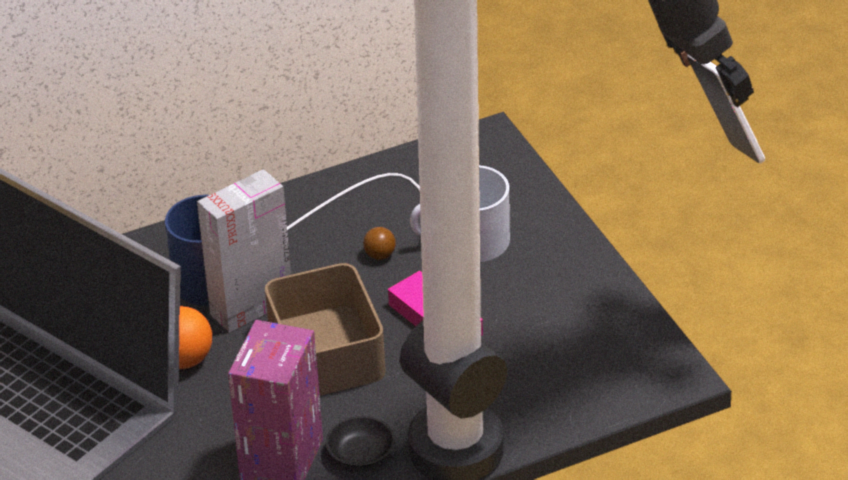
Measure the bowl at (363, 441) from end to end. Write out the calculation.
Real size ≈ 7.7 cm
Opposite edges: (326, 441), (394, 441)
Size in the image = 394 - 326 = 68 px
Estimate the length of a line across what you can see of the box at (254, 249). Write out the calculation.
Real size ≈ 10.3 cm
Opposite edges: (204, 255), (288, 246)
Size in the image = √((288 - 204)² + (255 - 246)²) = 84 px
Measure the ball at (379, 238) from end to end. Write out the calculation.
Real size ≈ 3.9 cm
Opposite edges: (379, 227), (379, 259)
Size in the image = 259 - 227 = 32 px
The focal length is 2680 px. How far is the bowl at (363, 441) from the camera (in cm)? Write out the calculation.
Depth = focal length · real size / size in the image = 2680 · 7.7 / 68 = 303.5 cm
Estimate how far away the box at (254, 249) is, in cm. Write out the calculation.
Depth = focal length · real size / size in the image = 2680 · 10.3 / 84 = 328.6 cm
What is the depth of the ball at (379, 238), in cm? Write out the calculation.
Depth = focal length · real size / size in the image = 2680 · 3.9 / 32 = 326.6 cm
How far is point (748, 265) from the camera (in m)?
4.440
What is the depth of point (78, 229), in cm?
304.6
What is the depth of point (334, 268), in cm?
317.1
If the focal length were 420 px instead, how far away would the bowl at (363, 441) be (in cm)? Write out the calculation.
Depth = focal length · real size / size in the image = 420 · 7.7 / 68 = 47.6 cm
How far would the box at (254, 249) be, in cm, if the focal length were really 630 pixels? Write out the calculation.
Depth = focal length · real size / size in the image = 630 · 10.3 / 84 = 77.2 cm
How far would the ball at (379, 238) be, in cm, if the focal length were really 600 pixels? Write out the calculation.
Depth = focal length · real size / size in the image = 600 · 3.9 / 32 = 73.1 cm
